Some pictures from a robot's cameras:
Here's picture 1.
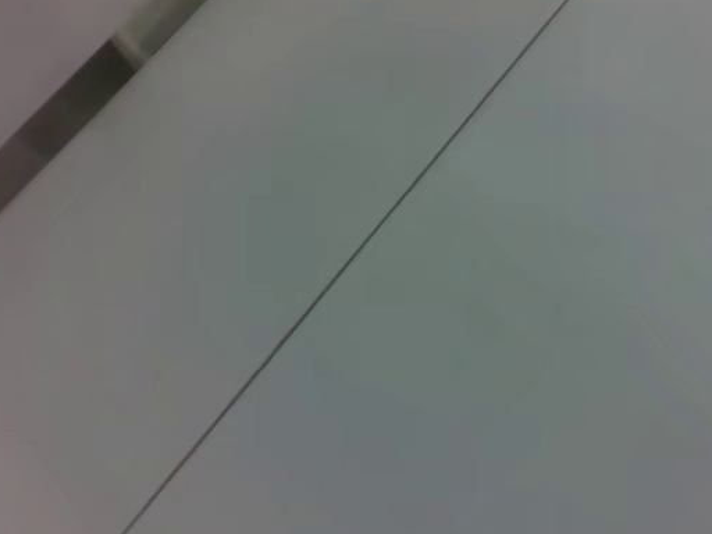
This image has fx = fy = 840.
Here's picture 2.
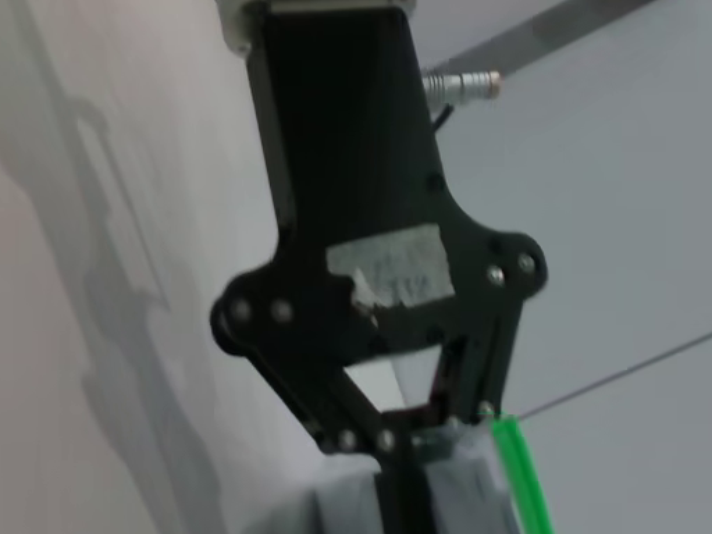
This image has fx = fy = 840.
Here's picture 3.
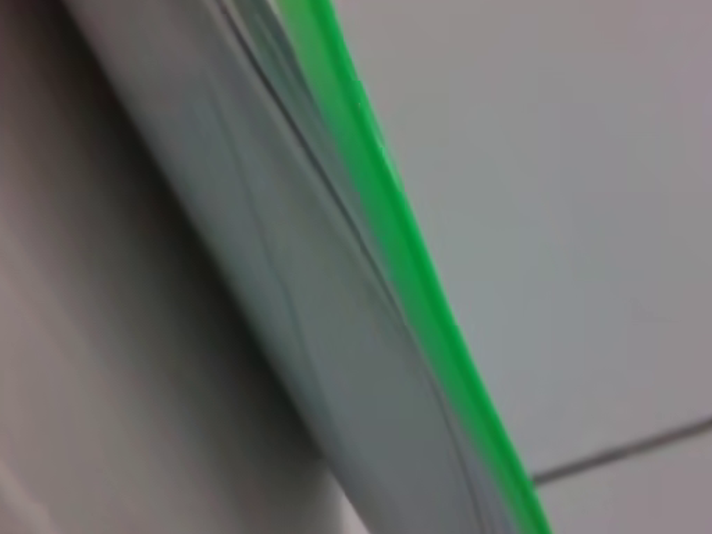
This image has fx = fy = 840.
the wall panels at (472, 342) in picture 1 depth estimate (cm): 55.6
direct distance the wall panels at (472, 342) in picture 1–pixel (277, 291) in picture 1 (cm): 17.7
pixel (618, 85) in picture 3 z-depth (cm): 40.9
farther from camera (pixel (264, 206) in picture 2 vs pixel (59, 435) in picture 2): pixel (264, 206) in picture 2
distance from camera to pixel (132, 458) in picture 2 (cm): 20.2
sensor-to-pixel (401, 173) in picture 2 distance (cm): 20.6
